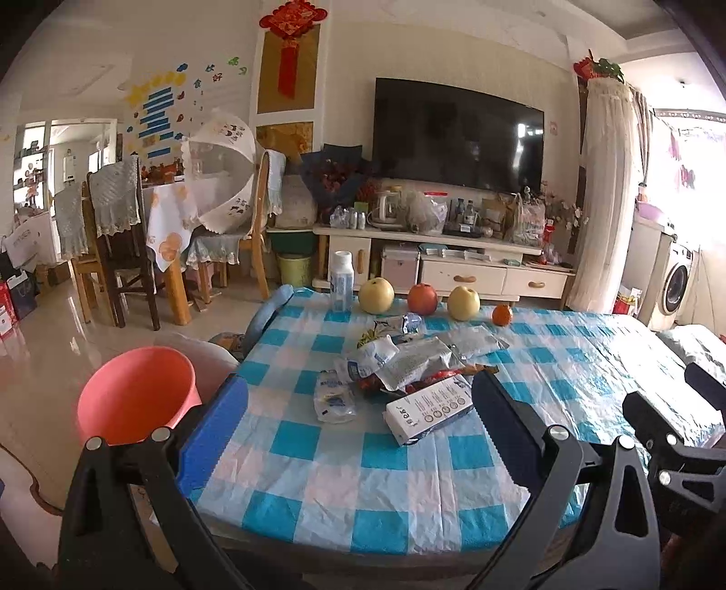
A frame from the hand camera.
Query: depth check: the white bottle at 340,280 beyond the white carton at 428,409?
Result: yes
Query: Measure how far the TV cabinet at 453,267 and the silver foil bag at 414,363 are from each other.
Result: roughly 52.9 inches
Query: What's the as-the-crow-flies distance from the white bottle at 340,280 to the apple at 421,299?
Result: They're about 7.4 inches apart.
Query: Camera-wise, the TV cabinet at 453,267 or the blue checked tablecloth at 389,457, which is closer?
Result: The blue checked tablecloth, it seems.
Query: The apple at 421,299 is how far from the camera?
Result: Depth: 24.5 inches.
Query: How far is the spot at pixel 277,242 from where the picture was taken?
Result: It's about 66.7 inches away.
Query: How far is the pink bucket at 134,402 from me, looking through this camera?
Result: 12.7 inches from the camera.
